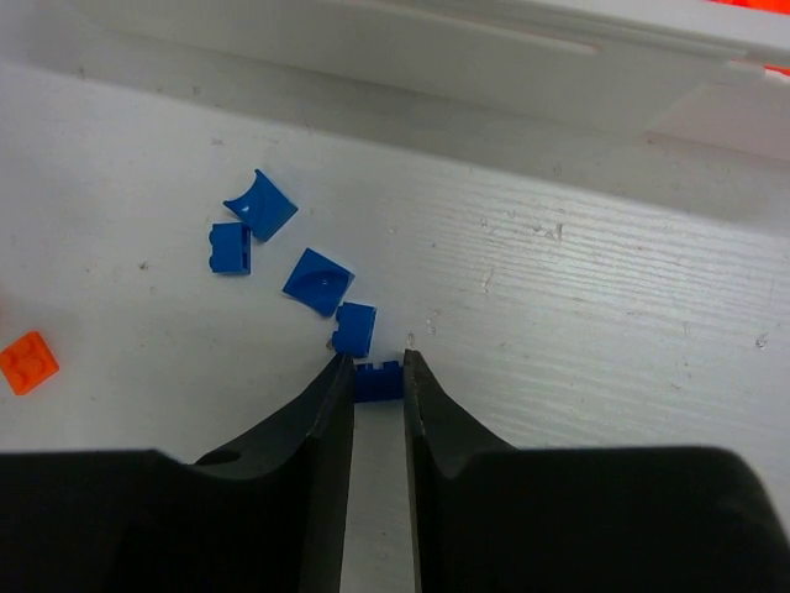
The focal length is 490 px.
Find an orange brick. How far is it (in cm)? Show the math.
Position in the image: (29, 363)
Endpoints: (13, 342), (39, 383)
Apparent size = √((39 − 13)² + (383 − 342)²) = 49 px
Real size ≈ 1.7 cm
Depth = focal length × real size / apparent size = 490 × 1.7 / 49 = 17.0 cm
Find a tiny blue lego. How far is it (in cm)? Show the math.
Position in the image: (262, 209)
Endpoints: (244, 223), (278, 189)
Apparent size = √((278 − 244)² + (223 − 189)²) = 48 px
Real size ≈ 1.5 cm
Depth = focal length × real size / apparent size = 490 × 1.5 / 48 = 15.3 cm
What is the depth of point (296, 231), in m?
0.159
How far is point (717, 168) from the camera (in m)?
0.148
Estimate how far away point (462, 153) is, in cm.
15.6
